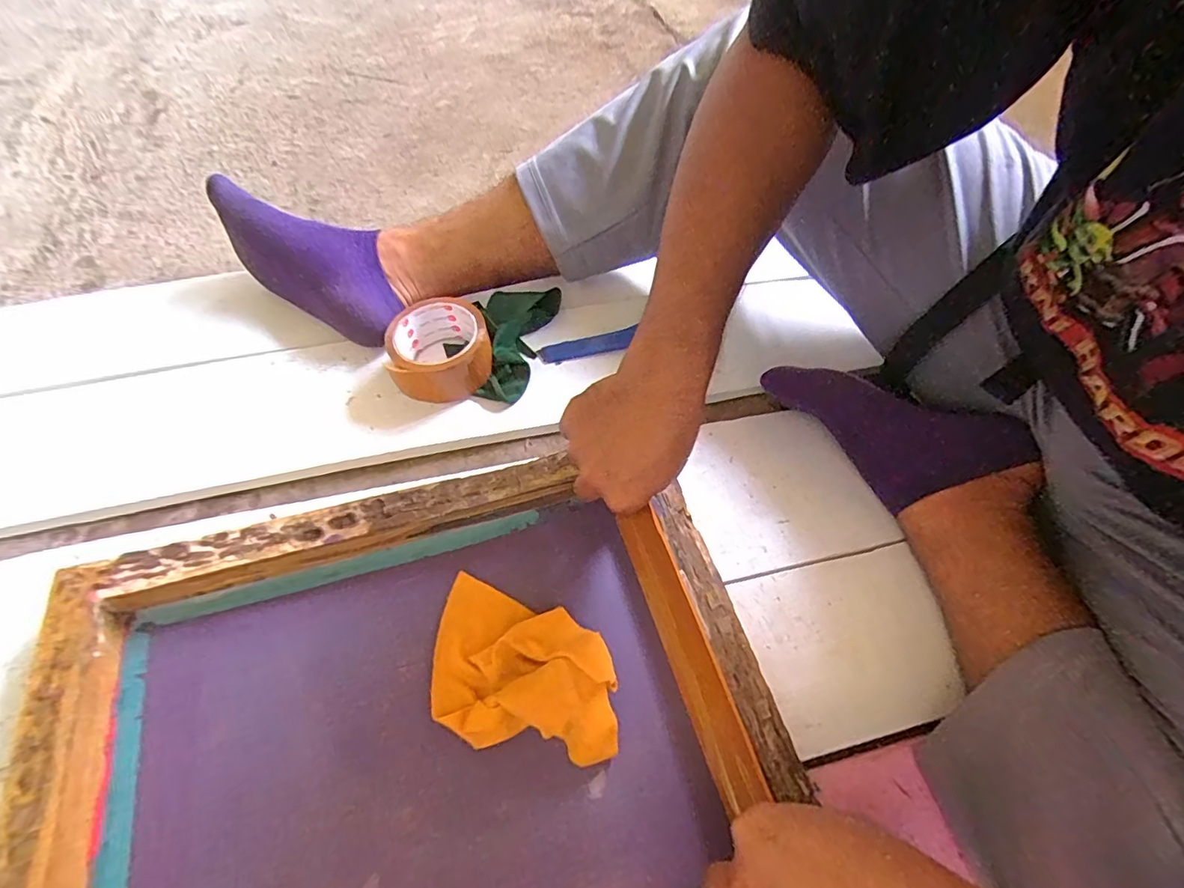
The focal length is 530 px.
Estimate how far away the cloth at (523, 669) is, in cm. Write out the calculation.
Edge pixels: (474, 576), (474, 749)
Real size ≈ 12.4 cm
Apparent size = 749 − 576 = 173 px
Depth = focal length × real size / apparent size = 530 × 12.4 / 173 = 38.0 cm
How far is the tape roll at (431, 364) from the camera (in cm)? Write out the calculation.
Edge pixels: (385, 350), (492, 350)
Real size ≈ 10.7 cm
Apparent size = 492 − 385 = 107 px
Depth = focal length × real size / apparent size = 530 × 10.7 / 107 = 53.0 cm
